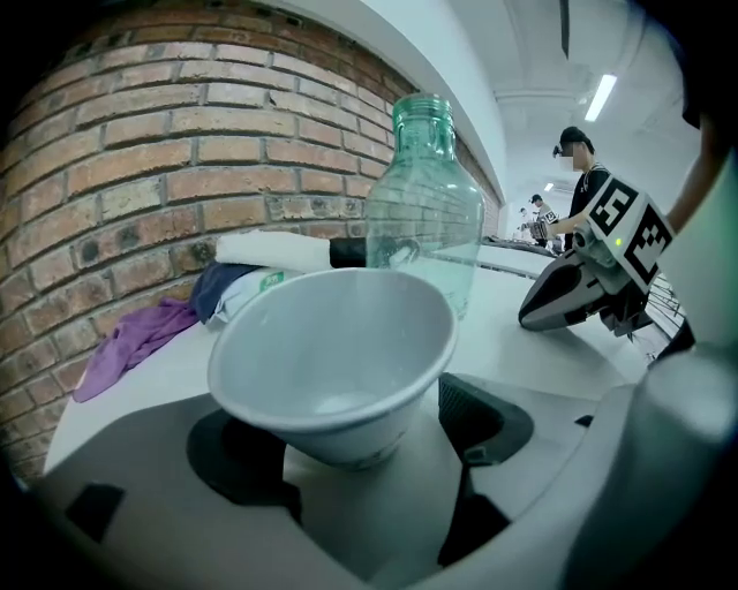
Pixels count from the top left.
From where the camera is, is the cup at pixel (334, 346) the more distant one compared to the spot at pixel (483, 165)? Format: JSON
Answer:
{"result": false}
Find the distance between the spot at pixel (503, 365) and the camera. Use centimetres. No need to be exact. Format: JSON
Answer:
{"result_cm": 13}
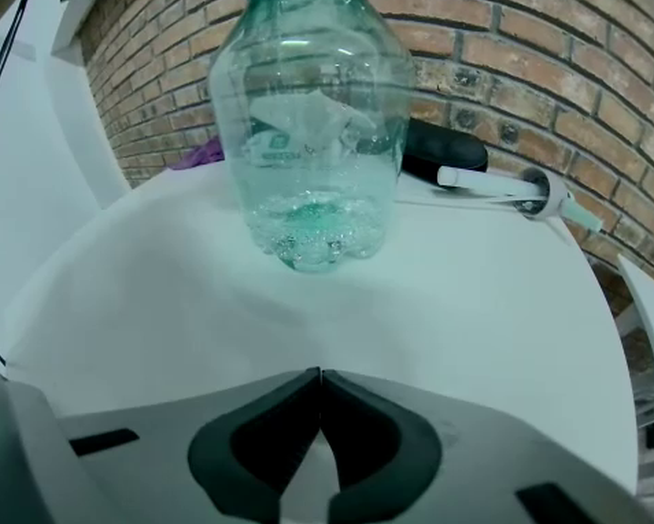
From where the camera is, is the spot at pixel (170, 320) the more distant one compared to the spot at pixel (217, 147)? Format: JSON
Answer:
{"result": false}
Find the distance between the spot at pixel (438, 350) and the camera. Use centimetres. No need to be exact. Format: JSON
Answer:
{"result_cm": 11}
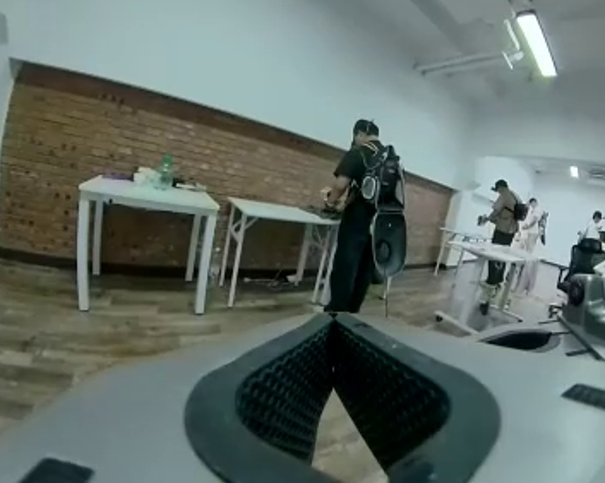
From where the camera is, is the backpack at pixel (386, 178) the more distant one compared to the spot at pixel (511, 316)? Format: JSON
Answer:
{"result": false}
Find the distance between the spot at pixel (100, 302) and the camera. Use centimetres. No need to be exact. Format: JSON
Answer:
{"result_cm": 148}
